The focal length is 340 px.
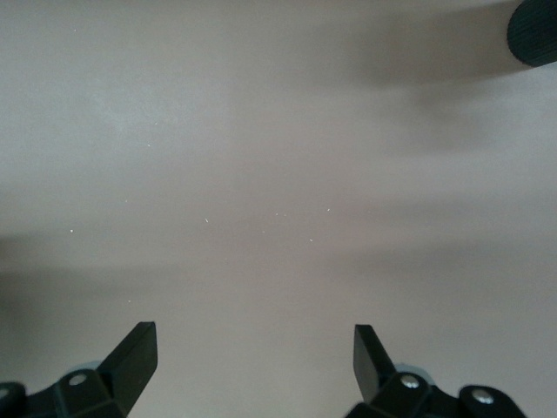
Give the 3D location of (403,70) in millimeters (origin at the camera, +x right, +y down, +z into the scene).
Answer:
(176, -200, 481)

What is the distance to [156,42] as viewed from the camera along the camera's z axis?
0.483 metres

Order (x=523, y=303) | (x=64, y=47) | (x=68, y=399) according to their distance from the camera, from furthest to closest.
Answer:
(x=523, y=303), (x=64, y=47), (x=68, y=399)

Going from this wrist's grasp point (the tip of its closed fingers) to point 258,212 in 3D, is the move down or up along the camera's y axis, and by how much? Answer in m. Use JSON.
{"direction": "up", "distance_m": 0.056}

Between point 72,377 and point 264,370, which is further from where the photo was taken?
point 264,370

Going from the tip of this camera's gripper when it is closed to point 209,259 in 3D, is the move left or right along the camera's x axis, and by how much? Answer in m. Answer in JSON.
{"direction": "left", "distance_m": 0.105}

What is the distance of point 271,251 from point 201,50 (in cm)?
31.6

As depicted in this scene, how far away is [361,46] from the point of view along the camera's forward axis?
47.6 centimetres

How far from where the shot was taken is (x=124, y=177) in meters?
0.522

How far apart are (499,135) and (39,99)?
68.9cm

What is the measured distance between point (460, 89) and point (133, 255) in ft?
1.846

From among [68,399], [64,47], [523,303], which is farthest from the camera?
[523,303]

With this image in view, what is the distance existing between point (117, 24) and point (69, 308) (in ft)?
1.514

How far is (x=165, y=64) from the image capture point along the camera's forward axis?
488mm

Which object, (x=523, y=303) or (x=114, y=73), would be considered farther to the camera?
(x=523, y=303)

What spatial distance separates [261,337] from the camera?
56.9 cm

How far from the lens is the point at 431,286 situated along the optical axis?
54.3 centimetres

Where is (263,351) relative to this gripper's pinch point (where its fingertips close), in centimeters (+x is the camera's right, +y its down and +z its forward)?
(-1.9, 18.1, 41.1)

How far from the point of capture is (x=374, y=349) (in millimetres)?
123

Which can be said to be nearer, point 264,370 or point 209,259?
point 209,259

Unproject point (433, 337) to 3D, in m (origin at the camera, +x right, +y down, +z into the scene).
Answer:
(0.256, 0.213, 0.560)

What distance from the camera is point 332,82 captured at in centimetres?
48.7

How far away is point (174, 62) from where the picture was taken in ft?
1.598

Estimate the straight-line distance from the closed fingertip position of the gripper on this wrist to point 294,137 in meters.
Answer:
0.380

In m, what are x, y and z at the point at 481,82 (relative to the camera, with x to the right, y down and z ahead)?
(0.290, -0.185, 0.481)

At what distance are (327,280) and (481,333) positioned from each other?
27.5 centimetres

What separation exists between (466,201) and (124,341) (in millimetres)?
521
